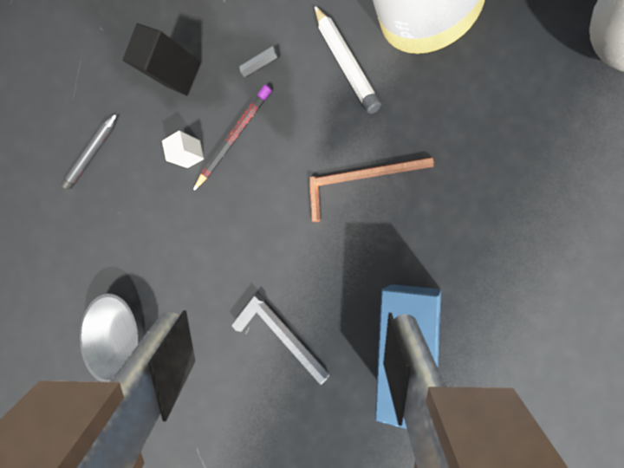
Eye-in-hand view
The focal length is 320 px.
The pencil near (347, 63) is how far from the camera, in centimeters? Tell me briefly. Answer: Roughly 21.3 centimeters.
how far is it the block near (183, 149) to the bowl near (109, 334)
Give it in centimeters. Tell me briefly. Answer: I'd say 19.0 centimeters.
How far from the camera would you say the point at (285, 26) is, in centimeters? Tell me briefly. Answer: Its depth is about 24.7 centimeters.
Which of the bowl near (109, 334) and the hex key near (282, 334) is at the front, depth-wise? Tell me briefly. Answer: Pretty sure it's the hex key.
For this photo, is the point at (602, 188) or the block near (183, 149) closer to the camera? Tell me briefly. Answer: Pretty sure it's the point at (602, 188).
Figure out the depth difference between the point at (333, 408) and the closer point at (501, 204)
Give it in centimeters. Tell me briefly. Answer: Approximately 3.1 centimeters.
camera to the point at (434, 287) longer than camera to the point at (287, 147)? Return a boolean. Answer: false
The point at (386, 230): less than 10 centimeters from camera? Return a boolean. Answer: false
